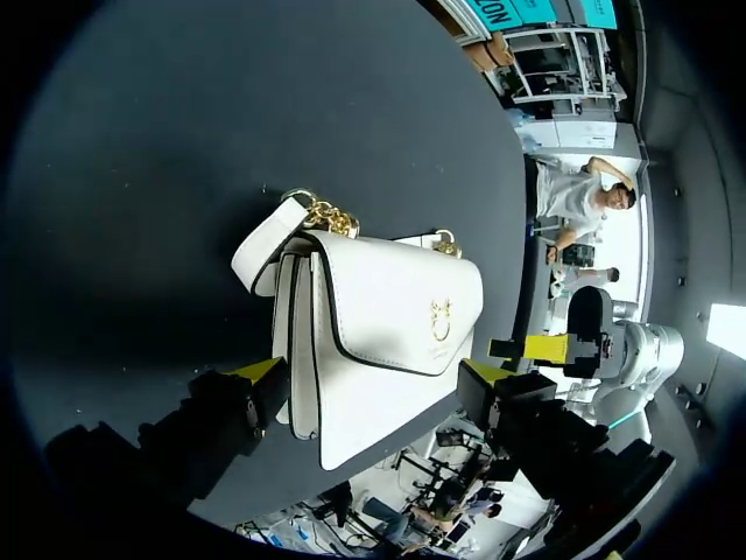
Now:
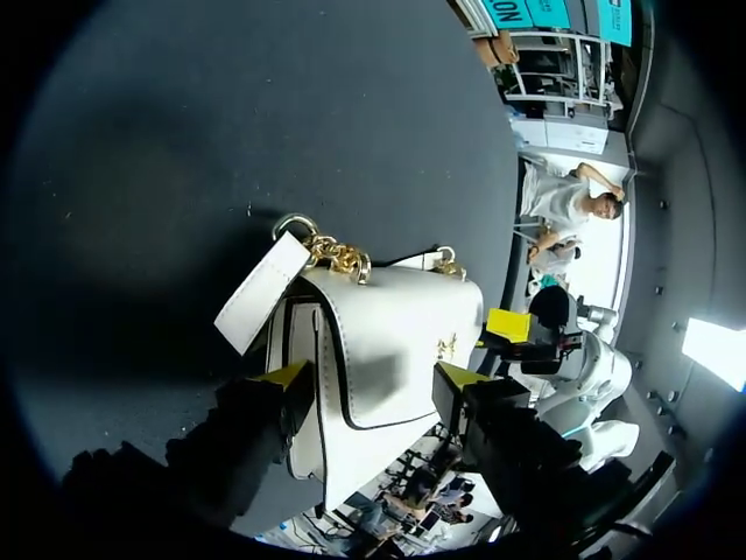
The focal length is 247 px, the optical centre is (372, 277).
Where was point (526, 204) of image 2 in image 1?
[541, 205]
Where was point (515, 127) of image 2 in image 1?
[526, 130]
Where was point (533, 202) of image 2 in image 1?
[548, 202]
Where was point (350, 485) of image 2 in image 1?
[345, 440]
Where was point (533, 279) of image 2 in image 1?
[555, 280]
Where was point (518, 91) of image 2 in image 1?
[524, 93]
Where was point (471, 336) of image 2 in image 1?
[471, 308]
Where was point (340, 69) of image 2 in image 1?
[331, 84]
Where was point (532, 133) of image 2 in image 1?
[543, 135]
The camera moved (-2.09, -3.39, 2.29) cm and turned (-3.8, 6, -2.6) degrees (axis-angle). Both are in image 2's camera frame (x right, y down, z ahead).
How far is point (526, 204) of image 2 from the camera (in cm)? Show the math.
Match in image 1: (541, 205)
Lens distortion: too large to triangulate
Estimated depth ≈ 135.3 cm
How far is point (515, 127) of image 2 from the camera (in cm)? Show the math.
Match in image 1: (526, 130)
Lens distortion: too large to triangulate
Estimated depth ≈ 291.7 cm
